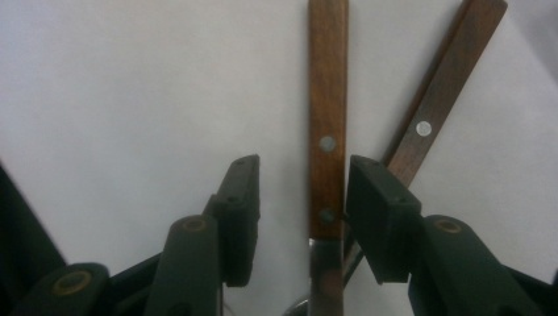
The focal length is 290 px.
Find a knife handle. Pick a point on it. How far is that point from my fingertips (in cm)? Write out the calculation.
Where the fingertips would meet: at (301, 180), depth ≈ 11.2 cm
Knife handle: at (328, 25), depth ≈ 9.5 cm
Ahead = object depth - fingertip depth = 9.5 - 11.2 = -1.7 cm
Right of the fingertips ≈ 0.8 cm
Down from the fingertips ≈ -5.3 cm
Total distance = √(ahead² + right² + down²) = √((-1.7)² + 0.8² + (-5.3)²) = 5.6 cm
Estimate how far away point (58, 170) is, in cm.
12.1
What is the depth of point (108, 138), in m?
0.121
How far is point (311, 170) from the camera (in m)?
0.095
